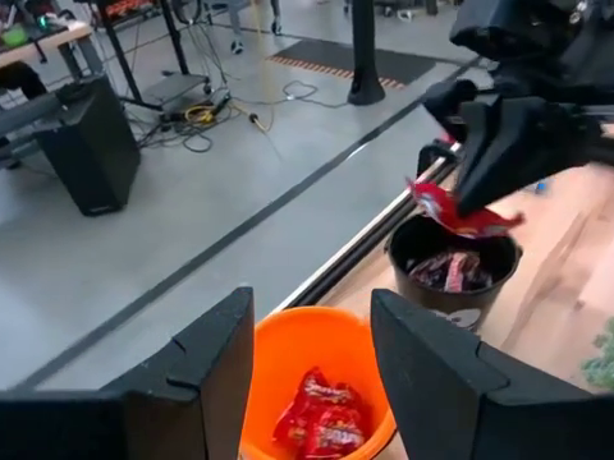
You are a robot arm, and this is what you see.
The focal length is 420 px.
The real-world distance between the spot at (227, 27) and the spot at (252, 166) is approximately 2.73 metres.
The z-distance from the camera to the spot at (188, 125) is 3.01 metres.
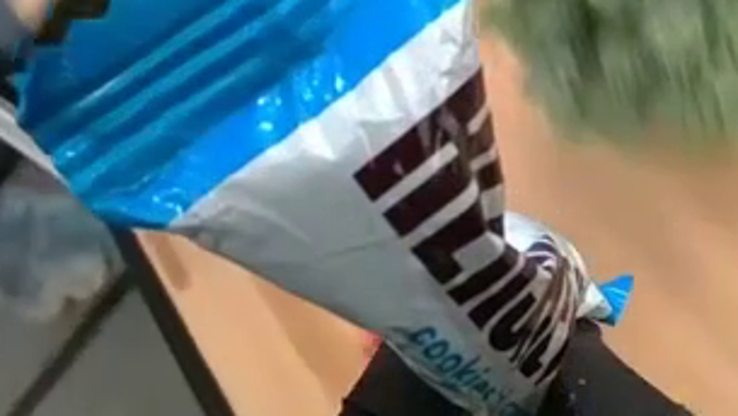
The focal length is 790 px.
The real-world distance between the spot at (579, 156) and the spot at (274, 117) is approximately 0.35 metres.
The z-distance from the camera to the spot at (182, 134) is 0.06 metres.
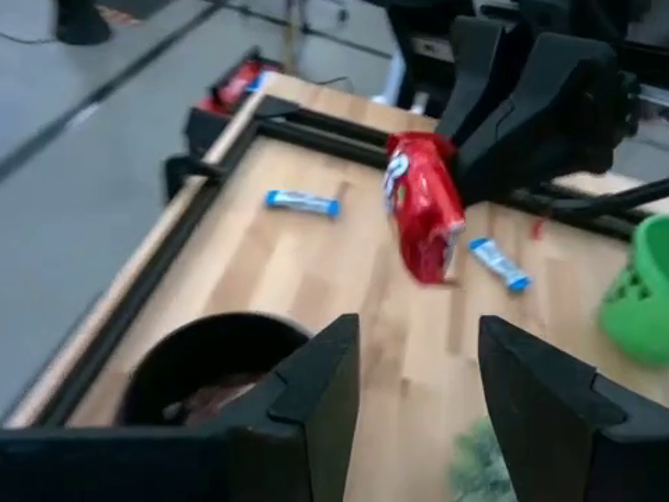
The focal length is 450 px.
The real-world distance between the spot at (318, 71) and the spot at (329, 480) is approximately 2.70 metres.
The z-distance from the camera to the spot at (382, 49) is 2.87 metres.
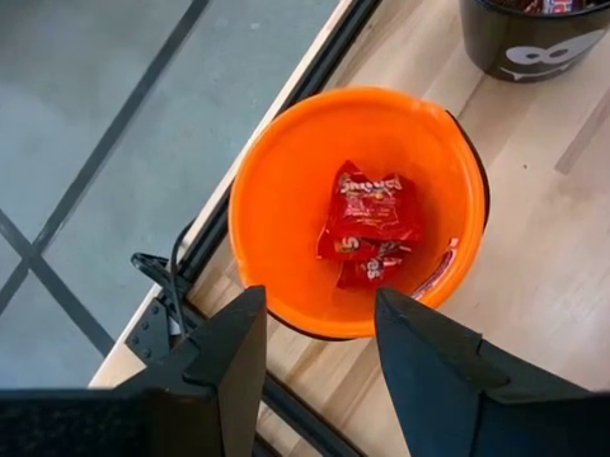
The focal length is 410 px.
The real-world distance between the spot at (4, 321) and the spot at (201, 132) is approximately 1.14 metres.
The z-distance from the camera to the spot at (201, 376) is 0.06 metres.
